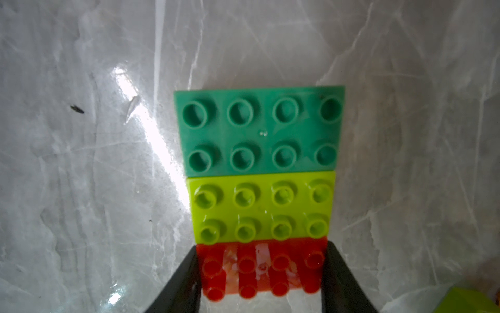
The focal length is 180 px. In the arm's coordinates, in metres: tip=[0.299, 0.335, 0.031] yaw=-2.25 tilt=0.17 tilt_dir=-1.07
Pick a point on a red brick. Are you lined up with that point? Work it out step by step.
Red brick: pixel (261, 268)
Where the gripper would land: (249, 256)
Offset right in the image ≈ 0.004 m
Offset up in the image ≈ 0.006 m (as if seen from straight overhead; perspective puts the point's pixel below the landing spot)
Image right, in the arm's axes = (cos(yaw), sin(yaw)) = (cos(-2.25), sin(-2.25)) = (-0.628, -0.778)
Image up, in the arm's axes = (-sin(yaw), cos(yaw)) = (0.778, -0.628)
Move = offset right × image right + offset up × image up = 0.004 × (-0.628, -0.778) + 0.006 × (0.778, -0.628) = (0.002, -0.007) m
Target = tip + move = (0.299, 0.335) + (0.002, -0.007) = (0.301, 0.328) m
Length of the move = √(0.002² + (-0.007)²) = 0.007 m
Lined up (within 0.02 m)? 0.007 < 0.02, so yes
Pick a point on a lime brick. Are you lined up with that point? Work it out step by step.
Lime brick: pixel (261, 207)
Where the gripper would land: (249, 256)
Offset right in the image ≈ 0.005 m
Offset up in the image ≈ 0.036 m
Image right, in the arm's axes = (cos(yaw), sin(yaw)) = (cos(-2.25), sin(-2.25)) = (-0.628, -0.778)
Image up, in the arm's axes = (-sin(yaw), cos(yaw)) = (0.778, -0.628)
Move = offset right × image right + offset up × image up = 0.005 × (-0.628, -0.778) + 0.036 × (0.778, -0.628) = (0.025, -0.026) m
Target = tip + move = (0.299, 0.335) + (0.025, -0.026) = (0.324, 0.309) m
Length of the move = √(0.025² + (-0.026)²) = 0.036 m
Lined up (within 0.02 m)? 0.036 ≥ 0.02, so no
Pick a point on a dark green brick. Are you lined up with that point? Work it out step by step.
Dark green brick: pixel (259, 130)
Where the gripper would land: (249, 256)
Offset right in the image ≈ 0.003 m
Offset up in the image ≈ 0.065 m
Image right, in the arm's axes = (cos(yaw), sin(yaw)) = (cos(-2.25), sin(-2.25)) = (-0.628, -0.778)
Image up, in the arm's axes = (-sin(yaw), cos(yaw)) = (0.778, -0.628)
Move = offset right × image right + offset up × image up = 0.003 × (-0.628, -0.778) + 0.065 × (0.778, -0.628) = (0.049, -0.043) m
Target = tip + move = (0.299, 0.335) + (0.049, -0.043) = (0.348, 0.292) m
Length of the move = √(0.049² + (-0.043)²) = 0.065 m
Lined up (within 0.02 m)? 0.065 ≥ 0.02, so no
